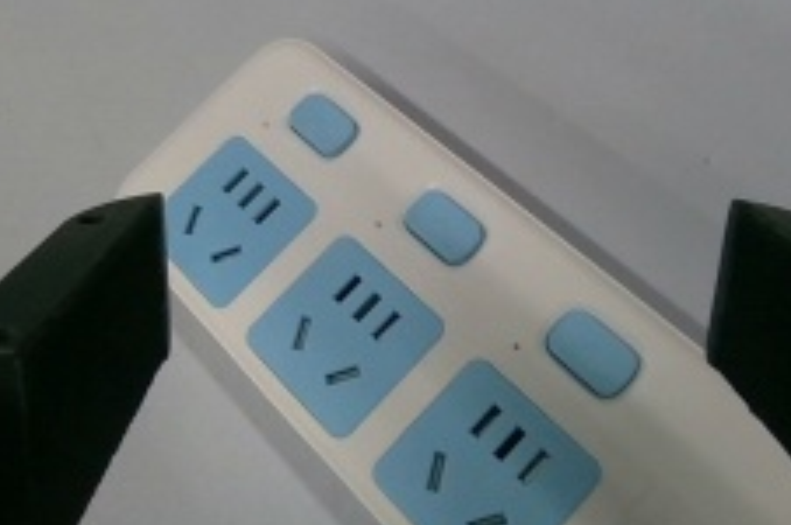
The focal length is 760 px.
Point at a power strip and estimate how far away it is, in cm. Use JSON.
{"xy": [516, 418], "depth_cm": 15.3}
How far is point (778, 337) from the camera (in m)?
0.086
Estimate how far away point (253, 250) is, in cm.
18.3
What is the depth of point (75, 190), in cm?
23.9
